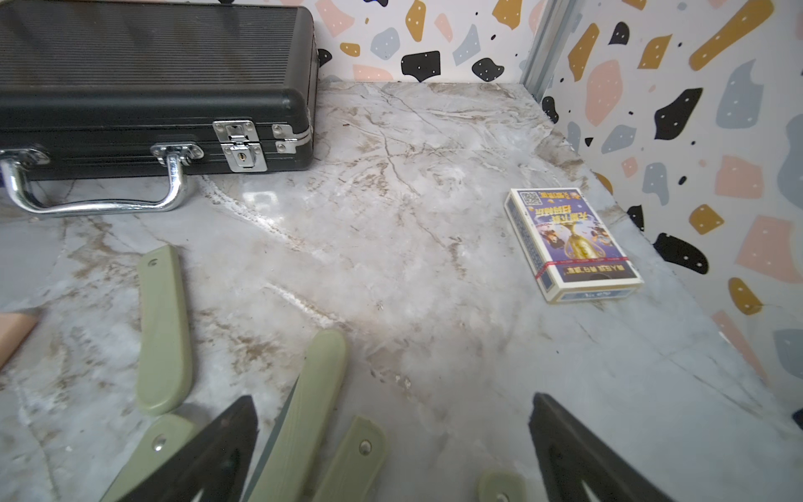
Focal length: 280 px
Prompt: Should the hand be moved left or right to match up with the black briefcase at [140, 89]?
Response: left

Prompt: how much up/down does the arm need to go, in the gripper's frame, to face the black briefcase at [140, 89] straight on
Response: up 93mm

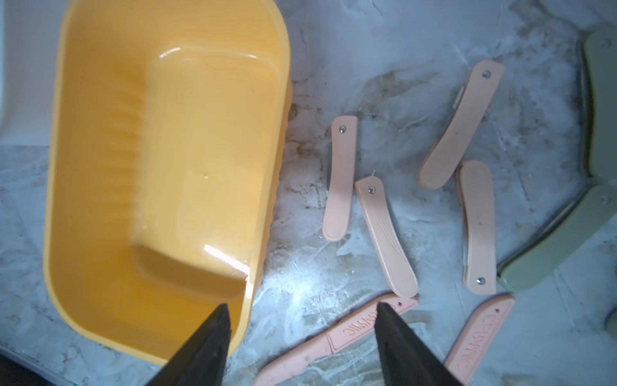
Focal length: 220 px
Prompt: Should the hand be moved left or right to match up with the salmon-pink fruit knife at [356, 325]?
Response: right

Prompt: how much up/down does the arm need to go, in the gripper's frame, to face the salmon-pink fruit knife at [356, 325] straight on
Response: down 96mm

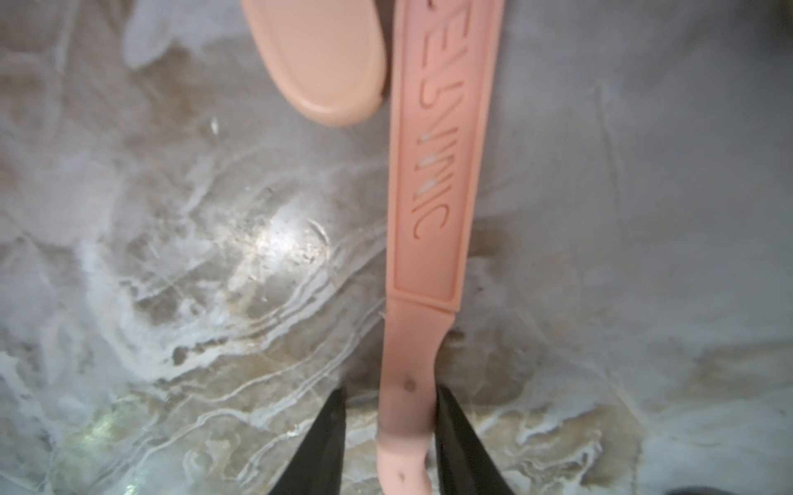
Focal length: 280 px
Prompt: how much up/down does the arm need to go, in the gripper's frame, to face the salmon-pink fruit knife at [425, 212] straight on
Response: up 66mm

